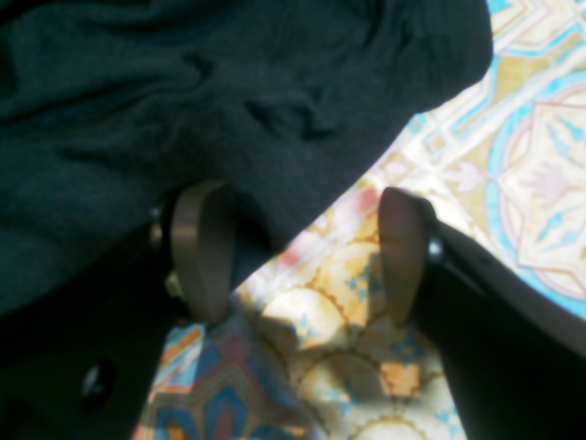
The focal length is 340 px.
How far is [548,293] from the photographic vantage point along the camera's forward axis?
4.44 inches

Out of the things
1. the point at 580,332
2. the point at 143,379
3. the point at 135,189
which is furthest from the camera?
the point at 135,189

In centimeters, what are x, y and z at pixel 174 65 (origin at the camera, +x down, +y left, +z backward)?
(-5.8, 4.4, -12.6)

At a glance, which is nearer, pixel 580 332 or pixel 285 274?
pixel 580 332

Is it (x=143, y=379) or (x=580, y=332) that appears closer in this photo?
(x=580, y=332)

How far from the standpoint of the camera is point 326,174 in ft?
0.395

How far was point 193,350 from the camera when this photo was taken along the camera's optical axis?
12.3cm

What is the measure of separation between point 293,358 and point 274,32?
0.120m

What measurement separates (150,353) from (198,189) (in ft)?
0.135

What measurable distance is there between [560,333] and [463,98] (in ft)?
0.300

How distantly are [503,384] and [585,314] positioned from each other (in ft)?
0.255

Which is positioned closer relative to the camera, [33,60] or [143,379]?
[143,379]

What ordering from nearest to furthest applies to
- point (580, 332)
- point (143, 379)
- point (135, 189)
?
point (580, 332) → point (143, 379) → point (135, 189)

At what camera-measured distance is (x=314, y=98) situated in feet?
0.397

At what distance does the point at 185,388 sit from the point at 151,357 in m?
0.052

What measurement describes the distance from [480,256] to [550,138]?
0.073 metres

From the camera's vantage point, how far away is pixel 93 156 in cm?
11.5

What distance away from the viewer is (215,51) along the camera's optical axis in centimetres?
12.7

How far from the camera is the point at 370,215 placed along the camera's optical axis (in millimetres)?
119

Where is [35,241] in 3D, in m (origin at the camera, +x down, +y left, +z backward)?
(0.007, 0.088, -0.115)

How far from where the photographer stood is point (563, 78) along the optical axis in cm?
11.6

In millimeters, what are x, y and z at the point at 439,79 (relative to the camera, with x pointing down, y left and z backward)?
(-51, -53, -119)

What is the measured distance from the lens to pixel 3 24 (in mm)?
130
